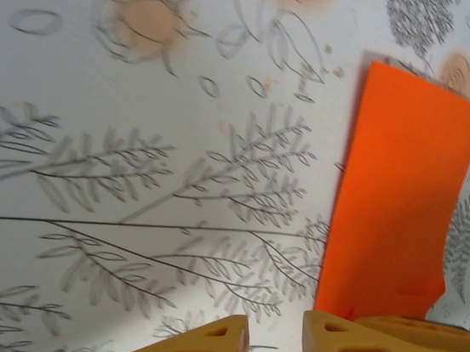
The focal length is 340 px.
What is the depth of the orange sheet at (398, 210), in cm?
16.1
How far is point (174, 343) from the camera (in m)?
0.073
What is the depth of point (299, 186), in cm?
12.1
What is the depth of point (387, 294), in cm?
17.1
